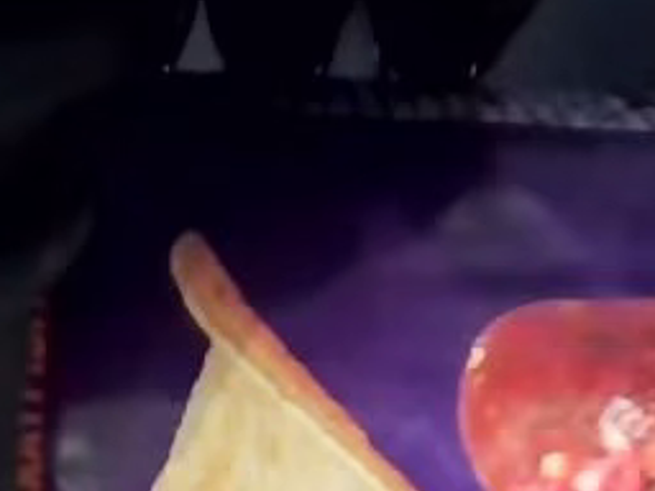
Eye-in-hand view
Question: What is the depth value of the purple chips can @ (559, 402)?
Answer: The camera is 8.4 cm from the purple chips can @ (559, 402).

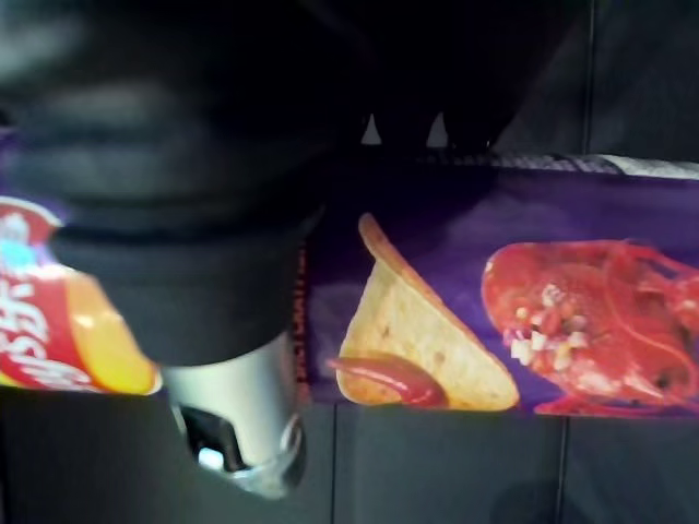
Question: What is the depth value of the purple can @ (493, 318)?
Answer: The camera is 8.0 cm from the purple can @ (493, 318).

